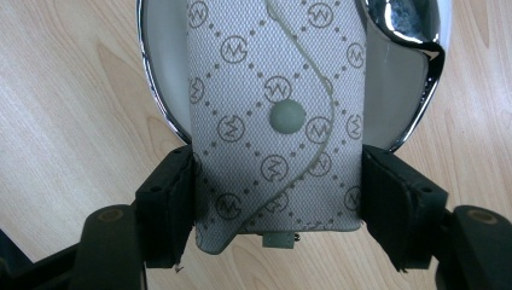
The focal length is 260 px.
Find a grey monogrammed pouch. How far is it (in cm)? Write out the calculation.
Pixel: (274, 121)
Opposite edges: (192, 126), (361, 126)
Size in pixels = 361 - 192 = 169 px
Real size: about 5.4 cm
Distance = focal length * real size / size in pixels = 260 * 5.4 / 169 = 8.3 cm
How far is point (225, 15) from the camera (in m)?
0.078
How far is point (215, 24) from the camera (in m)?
0.078
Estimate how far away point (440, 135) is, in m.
0.237
